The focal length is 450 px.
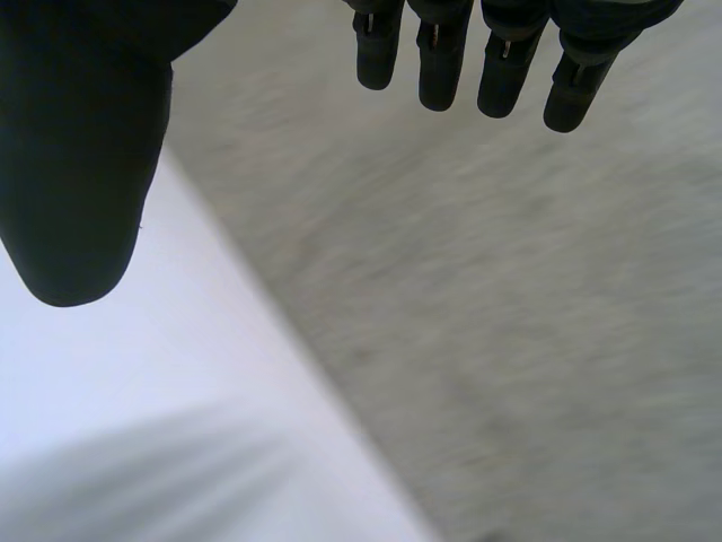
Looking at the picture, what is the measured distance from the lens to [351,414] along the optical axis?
2.070ft

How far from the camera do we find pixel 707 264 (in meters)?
0.543

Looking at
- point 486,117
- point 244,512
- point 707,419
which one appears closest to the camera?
point 244,512

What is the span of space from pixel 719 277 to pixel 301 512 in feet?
1.828

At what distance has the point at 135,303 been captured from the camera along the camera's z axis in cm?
46.0

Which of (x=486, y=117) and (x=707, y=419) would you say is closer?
(x=707, y=419)

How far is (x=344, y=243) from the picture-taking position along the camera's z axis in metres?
0.669

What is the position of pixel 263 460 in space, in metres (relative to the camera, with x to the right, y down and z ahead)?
(-0.095, 0.196, 0.451)

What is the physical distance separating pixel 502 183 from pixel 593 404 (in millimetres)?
312

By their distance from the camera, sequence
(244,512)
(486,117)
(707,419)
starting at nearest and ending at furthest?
1. (244,512)
2. (707,419)
3. (486,117)

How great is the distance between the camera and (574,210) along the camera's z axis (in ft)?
1.940

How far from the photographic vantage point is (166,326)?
18.61 inches

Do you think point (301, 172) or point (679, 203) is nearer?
point (679, 203)

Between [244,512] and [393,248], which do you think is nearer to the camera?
[244,512]

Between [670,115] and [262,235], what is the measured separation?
0.595 metres

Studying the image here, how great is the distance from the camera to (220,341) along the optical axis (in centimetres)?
54.2

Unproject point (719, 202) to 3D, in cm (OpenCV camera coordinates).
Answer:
(45.2, -8.0, 54.9)

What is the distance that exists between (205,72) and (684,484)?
0.921 metres

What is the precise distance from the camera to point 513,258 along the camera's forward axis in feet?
1.979

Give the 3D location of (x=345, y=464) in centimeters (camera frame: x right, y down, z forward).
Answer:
(-1.5, 26.5, 59.5)

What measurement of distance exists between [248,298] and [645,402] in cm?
55.5

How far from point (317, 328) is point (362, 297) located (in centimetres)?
8.2

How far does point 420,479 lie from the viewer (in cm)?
59.5
